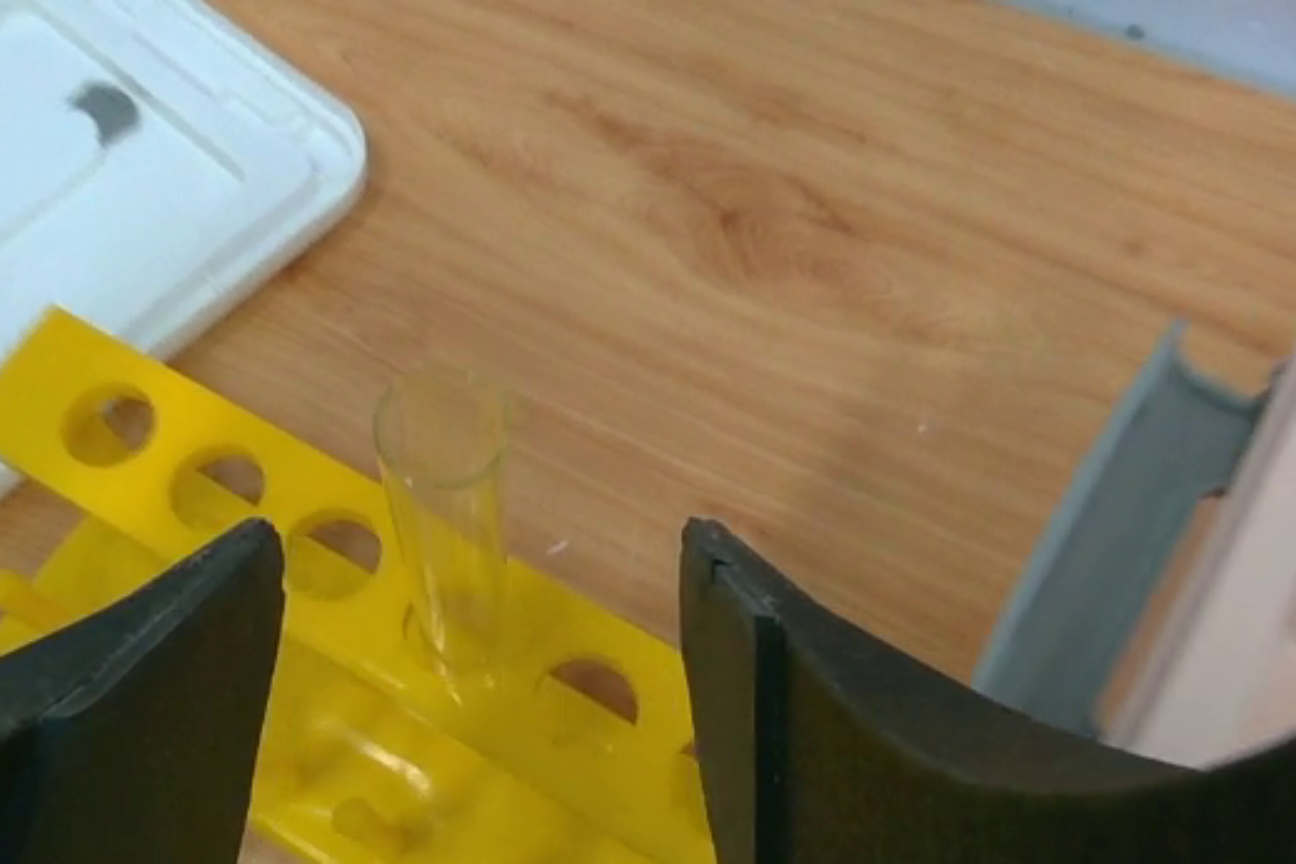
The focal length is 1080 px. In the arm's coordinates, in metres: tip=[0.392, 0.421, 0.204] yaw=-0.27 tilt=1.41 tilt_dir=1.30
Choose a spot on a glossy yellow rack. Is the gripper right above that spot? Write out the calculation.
Glossy yellow rack: at (490, 802)
Where the gripper would land: (503, 713)
Error right in the picture: about -0.007 m
Error up in the picture: about -0.002 m
Picture right, in the arm's axes = (cos(yaw), sin(yaw)) = (cos(-0.27), sin(-0.27)) = (0.964, -0.267)
Picture up, in the arm's axes = (-sin(yaw), cos(yaw)) = (0.267, 0.964)
Move = error right * picture right + error up * picture up = -0.007 * (0.964, -0.267) + (-0.002) * (0.267, 0.964) = (-0.007, 0.000) m
Goal = tip + move = (0.392, 0.421) + (-0.007, 0.000) = (0.385, 0.421) m
Distance to move = sqrt((-0.007)^2 + 0.000^2) = 0.007 m
Lined up (within 0.02 m)? 0.007 < 0.02, so yes
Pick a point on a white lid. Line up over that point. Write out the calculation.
White lid: at (13, 146)
Where the gripper would land: (503, 713)
Error right in the picture: about -0.191 m
Error up in the picture: about 0.232 m
Picture right, in the arm's axes = (cos(yaw), sin(yaw)) = (cos(-0.27), sin(-0.27)) = (0.964, -0.267)
Picture up, in the arm's axes = (-sin(yaw), cos(yaw)) = (0.267, 0.964)
Move = error right * picture right + error up * picture up = -0.191 * (0.964, -0.267) + 0.232 * (0.267, 0.964) = (-0.122, 0.275) m
Goal = tip + move = (0.392, 0.421) + (-0.122, 0.275) = (0.270, 0.696) m
Distance to move = sqrt((-0.122)^2 + 0.275^2) = 0.301 m
Lined up to begin with (within 0.02 m)? 0.301 >= 0.02, so no
